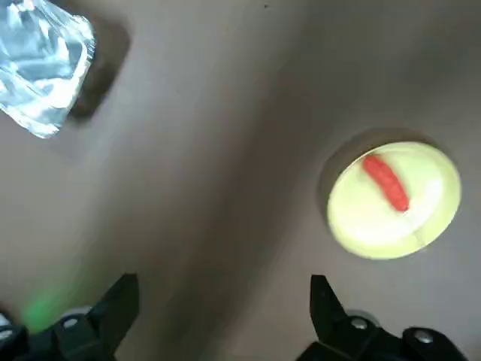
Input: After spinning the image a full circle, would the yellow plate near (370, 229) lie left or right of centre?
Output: right
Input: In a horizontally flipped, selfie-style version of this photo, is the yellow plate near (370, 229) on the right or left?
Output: left
